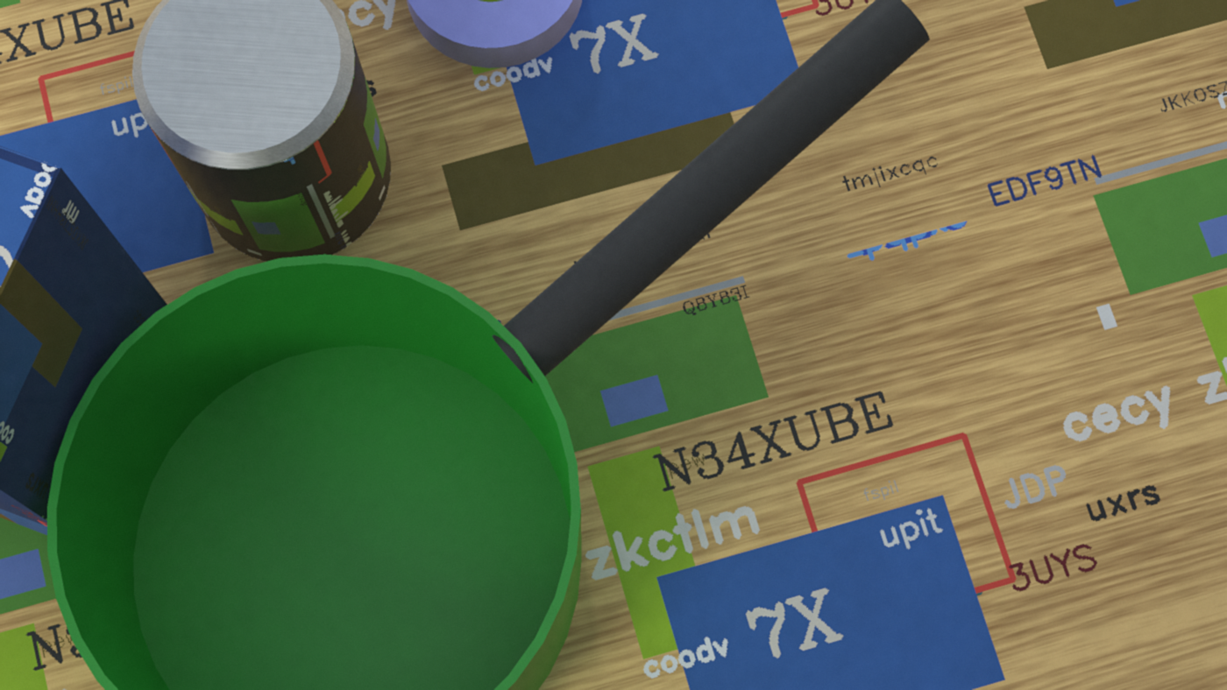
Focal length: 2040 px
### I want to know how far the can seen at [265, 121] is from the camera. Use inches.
26.2 inches

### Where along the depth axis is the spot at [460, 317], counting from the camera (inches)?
26.8 inches

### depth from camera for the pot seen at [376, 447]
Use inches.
29.3 inches

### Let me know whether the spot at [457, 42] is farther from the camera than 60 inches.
no

